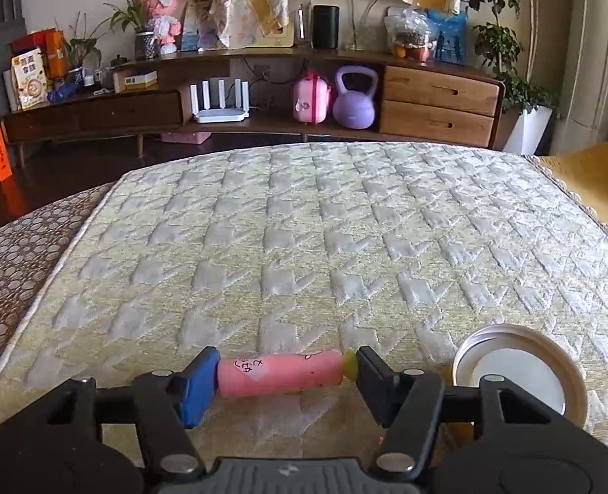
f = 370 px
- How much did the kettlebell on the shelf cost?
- I can't tell its price from the photo.
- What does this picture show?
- A gripper is at a pink cylindrical object on a table with a quilted cover, with a round lid nearby and a wooden cabinet holding various items in the background.
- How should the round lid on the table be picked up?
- Grip it gently by the rim.
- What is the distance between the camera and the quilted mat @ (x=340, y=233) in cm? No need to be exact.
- About 27 cm.
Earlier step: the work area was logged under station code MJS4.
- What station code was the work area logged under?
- The work area was logged under station code MJS4.
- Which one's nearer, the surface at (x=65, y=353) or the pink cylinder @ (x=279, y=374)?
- The pink cylinder @ (x=279, y=374).
